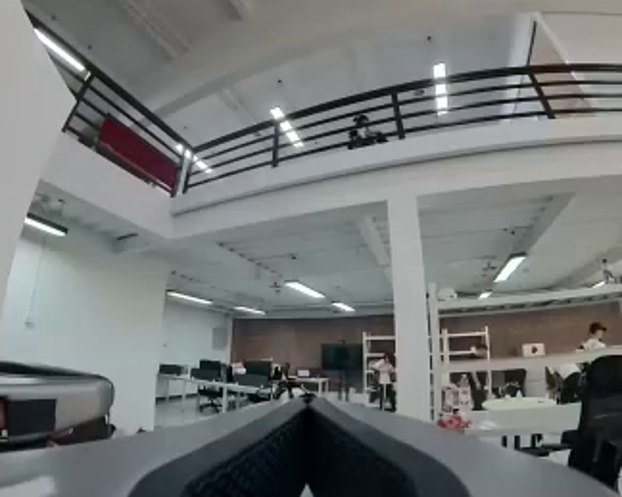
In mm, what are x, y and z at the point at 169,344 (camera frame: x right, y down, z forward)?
(-2748, 1839, 5106)

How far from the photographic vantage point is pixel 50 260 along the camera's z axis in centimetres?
267.4

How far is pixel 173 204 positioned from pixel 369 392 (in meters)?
5.35

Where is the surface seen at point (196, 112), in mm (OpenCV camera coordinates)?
(-2394, -2899, 5629)

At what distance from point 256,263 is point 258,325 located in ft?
7.44

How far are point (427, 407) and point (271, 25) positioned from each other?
480.0 cm

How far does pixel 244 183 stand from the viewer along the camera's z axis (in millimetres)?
2536

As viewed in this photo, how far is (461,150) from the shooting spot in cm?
185.6

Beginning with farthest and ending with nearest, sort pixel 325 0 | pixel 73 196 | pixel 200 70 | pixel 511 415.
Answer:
pixel 200 70 > pixel 325 0 > pixel 73 196 > pixel 511 415

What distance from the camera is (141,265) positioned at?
12.668 feet

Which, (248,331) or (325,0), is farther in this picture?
(248,331)

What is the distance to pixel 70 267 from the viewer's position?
9.466 ft

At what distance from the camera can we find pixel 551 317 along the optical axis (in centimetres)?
447.8

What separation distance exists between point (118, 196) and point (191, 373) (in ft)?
13.53

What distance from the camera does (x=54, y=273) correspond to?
269.8 centimetres

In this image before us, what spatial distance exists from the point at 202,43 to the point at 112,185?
3448mm

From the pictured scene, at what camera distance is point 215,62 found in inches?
150.74

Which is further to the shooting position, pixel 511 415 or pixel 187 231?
pixel 187 231

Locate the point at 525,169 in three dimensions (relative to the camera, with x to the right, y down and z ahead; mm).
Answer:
(1460, -559, 1700)

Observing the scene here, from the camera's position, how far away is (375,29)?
3069 mm

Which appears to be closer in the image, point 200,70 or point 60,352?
point 60,352

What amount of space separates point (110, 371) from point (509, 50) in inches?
290.24

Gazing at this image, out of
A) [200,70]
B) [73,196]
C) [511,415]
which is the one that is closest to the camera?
[511,415]
